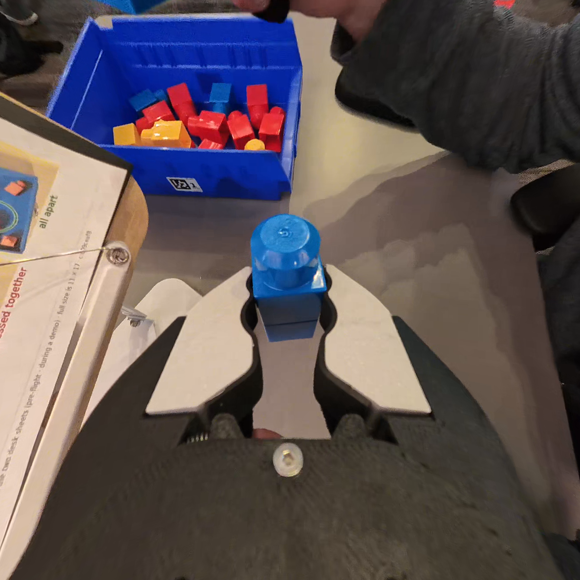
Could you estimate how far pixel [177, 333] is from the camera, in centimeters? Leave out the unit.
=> 8.4
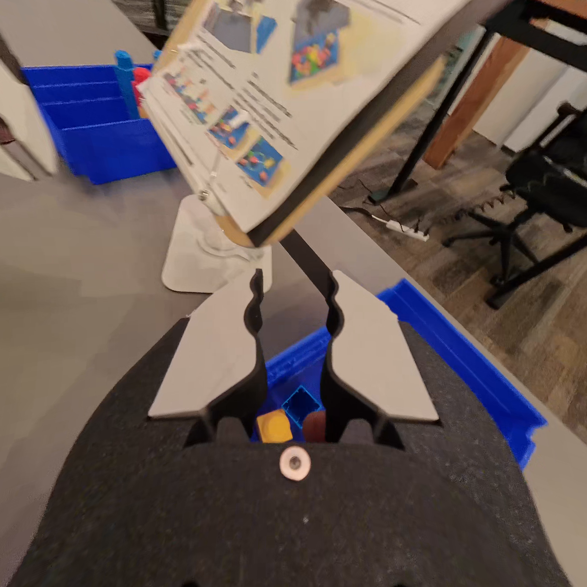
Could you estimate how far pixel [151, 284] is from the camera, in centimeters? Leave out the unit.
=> 36.9
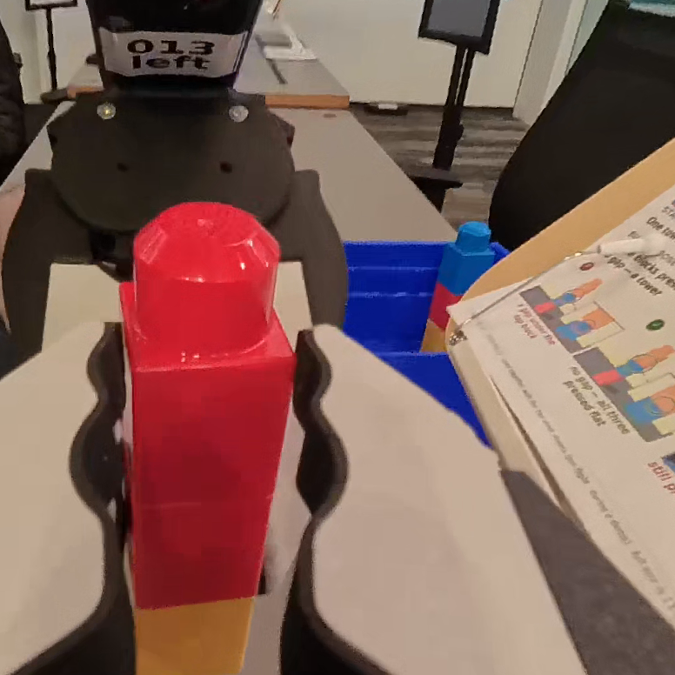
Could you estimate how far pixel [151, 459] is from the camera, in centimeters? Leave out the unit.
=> 13.4
